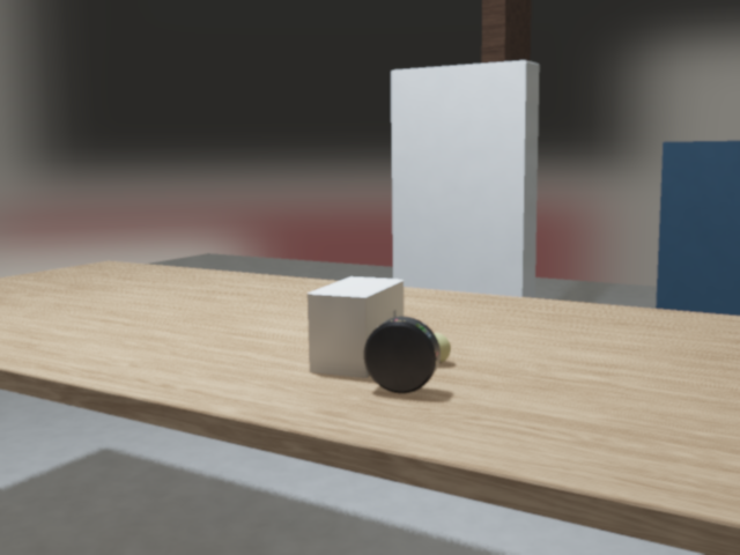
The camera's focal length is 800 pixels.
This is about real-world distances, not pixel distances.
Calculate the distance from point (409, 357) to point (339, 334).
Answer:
11.9 cm.
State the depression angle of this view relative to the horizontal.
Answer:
9 degrees.
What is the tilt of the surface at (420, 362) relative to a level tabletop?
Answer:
90 degrees.
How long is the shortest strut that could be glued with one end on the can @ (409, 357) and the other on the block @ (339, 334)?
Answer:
2.6 cm.
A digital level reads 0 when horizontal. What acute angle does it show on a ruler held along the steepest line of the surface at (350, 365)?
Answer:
90 degrees.
